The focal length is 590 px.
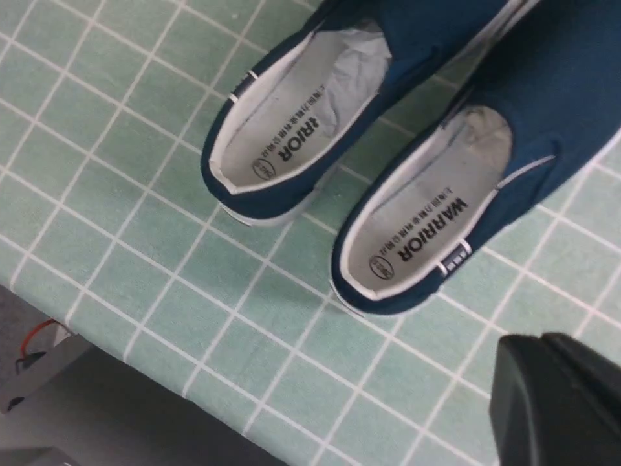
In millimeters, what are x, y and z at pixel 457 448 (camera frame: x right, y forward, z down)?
(91, 367, 134)

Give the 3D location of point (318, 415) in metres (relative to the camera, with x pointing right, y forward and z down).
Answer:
(0.005, 0.378, 0.118)

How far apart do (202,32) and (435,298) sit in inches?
9.39

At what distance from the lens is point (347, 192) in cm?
38.7

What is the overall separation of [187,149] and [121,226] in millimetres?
71

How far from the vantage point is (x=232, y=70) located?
401mm

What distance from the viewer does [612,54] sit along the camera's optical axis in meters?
0.307

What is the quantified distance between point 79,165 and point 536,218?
310 millimetres

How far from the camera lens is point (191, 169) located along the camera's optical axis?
15.84 inches

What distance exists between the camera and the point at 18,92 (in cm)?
42.1

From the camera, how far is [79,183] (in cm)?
41.2

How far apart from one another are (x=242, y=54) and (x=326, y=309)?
0.181 m

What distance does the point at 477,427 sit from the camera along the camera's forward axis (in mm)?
366

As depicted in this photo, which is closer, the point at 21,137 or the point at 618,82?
the point at 618,82

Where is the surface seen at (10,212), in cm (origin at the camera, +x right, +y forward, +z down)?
(-21.5, 41.7, -1.5)

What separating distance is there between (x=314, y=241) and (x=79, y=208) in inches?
6.67

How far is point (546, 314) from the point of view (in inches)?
14.45

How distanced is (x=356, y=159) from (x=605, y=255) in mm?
163

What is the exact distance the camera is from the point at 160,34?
0.408 metres
